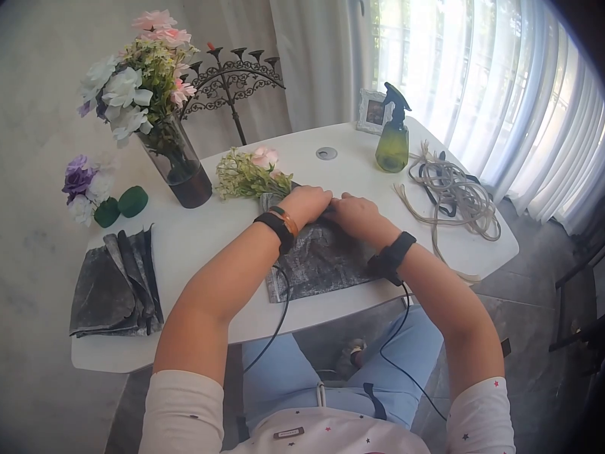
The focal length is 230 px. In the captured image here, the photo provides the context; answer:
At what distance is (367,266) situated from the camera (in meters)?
0.392

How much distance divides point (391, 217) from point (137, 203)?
0.666 meters

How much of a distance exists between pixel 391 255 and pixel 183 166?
45.7 cm

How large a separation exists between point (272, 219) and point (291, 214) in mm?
32

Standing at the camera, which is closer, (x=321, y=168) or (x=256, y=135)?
(x=321, y=168)

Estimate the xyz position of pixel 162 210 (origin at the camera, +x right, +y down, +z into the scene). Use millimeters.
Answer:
(-383, -49, 554)

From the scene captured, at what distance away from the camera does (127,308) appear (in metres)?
0.353

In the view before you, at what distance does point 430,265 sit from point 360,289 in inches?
5.57

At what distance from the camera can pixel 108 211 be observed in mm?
510

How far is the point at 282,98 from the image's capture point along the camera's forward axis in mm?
1435

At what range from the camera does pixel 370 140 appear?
62.6 centimetres

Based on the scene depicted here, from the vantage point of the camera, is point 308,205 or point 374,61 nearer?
point 308,205

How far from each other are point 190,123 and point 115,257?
2.986ft

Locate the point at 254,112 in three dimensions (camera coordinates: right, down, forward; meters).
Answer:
(-0.272, -0.692, 1.259)

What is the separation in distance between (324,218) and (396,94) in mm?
314

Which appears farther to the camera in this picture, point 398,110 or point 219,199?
point 219,199

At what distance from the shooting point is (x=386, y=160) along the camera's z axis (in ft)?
1.760

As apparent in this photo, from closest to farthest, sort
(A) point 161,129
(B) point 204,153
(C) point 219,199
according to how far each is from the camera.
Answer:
(A) point 161,129, (C) point 219,199, (B) point 204,153

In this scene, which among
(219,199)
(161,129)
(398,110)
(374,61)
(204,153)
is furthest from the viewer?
(204,153)

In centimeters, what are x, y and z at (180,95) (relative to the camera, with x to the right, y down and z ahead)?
(-21.7, -24.9, 33.7)

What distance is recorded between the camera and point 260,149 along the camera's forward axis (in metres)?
0.542

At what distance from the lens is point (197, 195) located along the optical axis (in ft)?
1.667

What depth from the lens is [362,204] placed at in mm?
390
